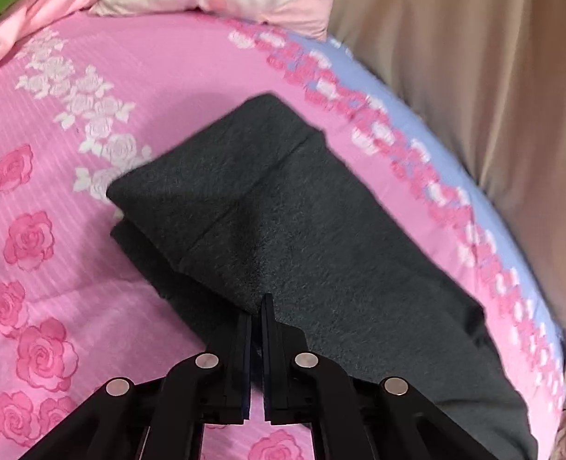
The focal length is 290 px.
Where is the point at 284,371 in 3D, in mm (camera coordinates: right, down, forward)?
(1, 42, 78)

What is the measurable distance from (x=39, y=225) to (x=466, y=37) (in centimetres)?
50.6

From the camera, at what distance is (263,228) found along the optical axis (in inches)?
5.82

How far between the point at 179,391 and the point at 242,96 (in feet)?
0.82

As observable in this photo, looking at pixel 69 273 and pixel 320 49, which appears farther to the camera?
pixel 320 49

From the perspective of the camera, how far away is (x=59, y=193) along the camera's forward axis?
0.452ft

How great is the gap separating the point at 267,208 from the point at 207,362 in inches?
3.74

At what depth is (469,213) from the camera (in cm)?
37.3

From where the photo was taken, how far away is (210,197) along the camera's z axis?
142 millimetres

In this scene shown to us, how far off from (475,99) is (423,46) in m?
0.11

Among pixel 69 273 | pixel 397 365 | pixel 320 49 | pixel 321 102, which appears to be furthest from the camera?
pixel 320 49

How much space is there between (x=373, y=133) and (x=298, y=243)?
0.765 feet

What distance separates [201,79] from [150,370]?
0.793 feet

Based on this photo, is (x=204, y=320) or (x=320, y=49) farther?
(x=320, y=49)

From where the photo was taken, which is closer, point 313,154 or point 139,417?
point 139,417

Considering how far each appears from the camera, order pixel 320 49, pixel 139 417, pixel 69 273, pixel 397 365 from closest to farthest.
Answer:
pixel 139 417, pixel 69 273, pixel 397 365, pixel 320 49

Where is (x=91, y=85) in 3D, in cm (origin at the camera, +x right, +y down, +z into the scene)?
(-15.7, -12.4, 17.9)

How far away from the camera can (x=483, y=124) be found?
34.7cm

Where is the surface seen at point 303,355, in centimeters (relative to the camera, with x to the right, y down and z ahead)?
(0.7, 3.8, 8.1)

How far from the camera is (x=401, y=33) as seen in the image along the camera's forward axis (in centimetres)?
34.1

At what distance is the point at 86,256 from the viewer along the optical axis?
133mm

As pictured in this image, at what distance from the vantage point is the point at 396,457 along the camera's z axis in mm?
49

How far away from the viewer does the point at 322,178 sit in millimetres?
186
